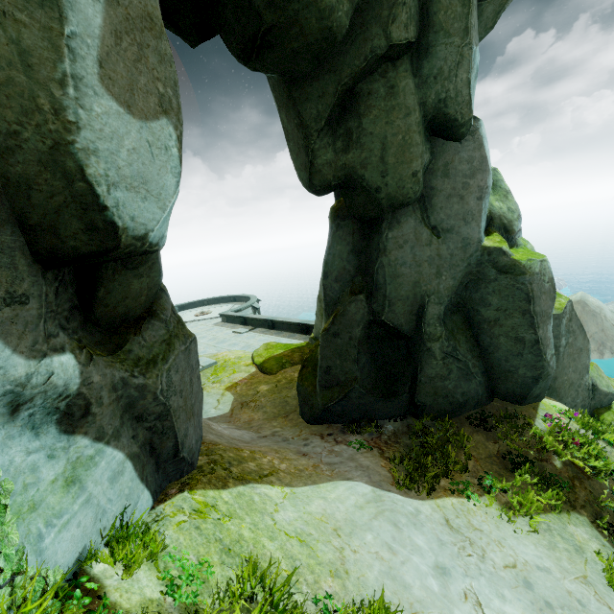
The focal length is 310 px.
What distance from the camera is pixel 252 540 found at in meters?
4.13

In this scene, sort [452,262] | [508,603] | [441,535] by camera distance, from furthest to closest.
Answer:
[452,262] → [441,535] → [508,603]

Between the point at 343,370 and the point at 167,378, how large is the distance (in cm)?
556

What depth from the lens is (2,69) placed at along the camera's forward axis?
7.10 feet

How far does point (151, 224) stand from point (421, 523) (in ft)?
21.7

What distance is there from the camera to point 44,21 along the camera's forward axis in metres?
2.20

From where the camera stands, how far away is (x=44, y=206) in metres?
2.50

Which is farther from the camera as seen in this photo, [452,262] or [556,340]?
[556,340]

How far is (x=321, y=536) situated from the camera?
4.71m

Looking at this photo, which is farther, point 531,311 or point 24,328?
point 531,311

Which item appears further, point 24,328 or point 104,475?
point 104,475

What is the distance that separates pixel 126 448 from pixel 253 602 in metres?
2.19

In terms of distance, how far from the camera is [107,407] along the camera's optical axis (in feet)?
11.6

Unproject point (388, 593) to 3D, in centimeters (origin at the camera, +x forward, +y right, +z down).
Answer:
(422, 111, 394)

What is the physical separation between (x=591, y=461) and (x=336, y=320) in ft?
22.1

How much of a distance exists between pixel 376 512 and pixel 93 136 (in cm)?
676

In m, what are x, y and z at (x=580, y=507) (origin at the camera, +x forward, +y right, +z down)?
(6.73, 6.00, 4.38)

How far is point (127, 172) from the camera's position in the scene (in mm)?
2801

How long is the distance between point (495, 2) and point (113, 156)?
968cm

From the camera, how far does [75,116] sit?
2395mm

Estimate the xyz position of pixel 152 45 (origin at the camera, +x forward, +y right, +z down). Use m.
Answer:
(2.85, -1.44, -2.43)

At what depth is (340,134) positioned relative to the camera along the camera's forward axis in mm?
7152

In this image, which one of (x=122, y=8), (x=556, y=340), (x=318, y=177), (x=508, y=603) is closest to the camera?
(x=122, y=8)
